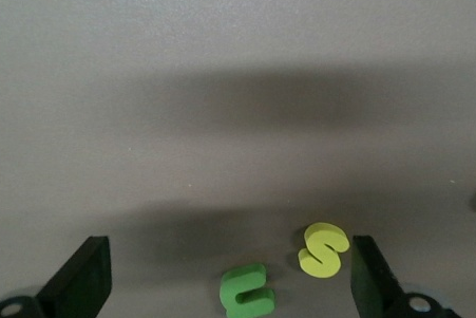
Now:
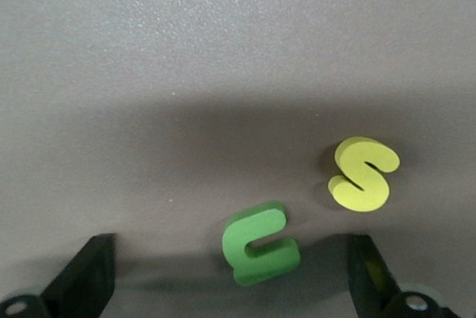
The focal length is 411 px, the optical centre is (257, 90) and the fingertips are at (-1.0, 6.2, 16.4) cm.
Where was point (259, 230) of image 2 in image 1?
[246, 286]
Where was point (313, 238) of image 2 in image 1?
[285, 291]
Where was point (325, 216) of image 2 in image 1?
[293, 278]
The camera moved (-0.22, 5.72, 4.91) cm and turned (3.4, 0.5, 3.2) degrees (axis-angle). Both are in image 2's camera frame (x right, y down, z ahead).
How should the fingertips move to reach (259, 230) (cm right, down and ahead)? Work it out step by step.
Same point in image 1: (246, 286)
Lens distortion: small
Corrected for the turn = (246, 286) rotated by (-3.4, -0.5, -3.2) degrees = (254, 317)
Parallax in y = 317 − 230 = 87 px
Pixels from centre = 317 − 90 = 227 px
Depth = (focal length × move down − pixels from centre × move ahead) / parallax = (411 × 5.72 − 227 × 4.91) / 87 = (2350.92 − 1114.57) / 87 = 1236.35 / 87 = 14.2 cm
Right of the camera = (x − centre x) × depth / focal length = (259 − 257) × 14.2 / 411 = 0.1 cm
Down from the camera = (y − centre y) × depth / focal length = (230 − 90) × 14.2 / 411 = 4.8 cm
From the fingertips = (right, down, depth) − fingertips = (0.1, 4.8, 14.2) − (-1.0, 6.2, 16.4) = (1.1, -1.4, -2.2) cm
Between the fingers? maybe
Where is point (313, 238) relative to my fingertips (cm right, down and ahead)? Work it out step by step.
Same point in image 1: (285, 291)
Lens distortion: small
Corrected for the turn = (285, 291) rotated by (-3.4, -0.5, -3.2) degrees = (294, 320)
Parallax in y = 320 − 238 = 82 px
Pixels from centre = 320 − 90 = 230 px
Depth = (focal length × move down − pixels from centre × move ahead) / parallax = (411 × 5.72 − 230 × 4.91) / 82 = (2350.92 − 1129.3) / 82 = 1221.62 / 82 = 14.9 cm
Right of the camera = (x − centre x) × depth / focal length = (313 − 257) × 14.9 / 411 = 2.0 cm
Down from the camera = (y − centre y) × depth / focal length = (238 − 90) × 14.9 / 411 = 5.4 cm
From the fingertips = (right, down, depth) − fingertips = (2.0, 5.4, 14.9) − (-1.0, 6.2, 16.4) = (3.0, -0.8, -1.5) cm
Between the fingers? maybe
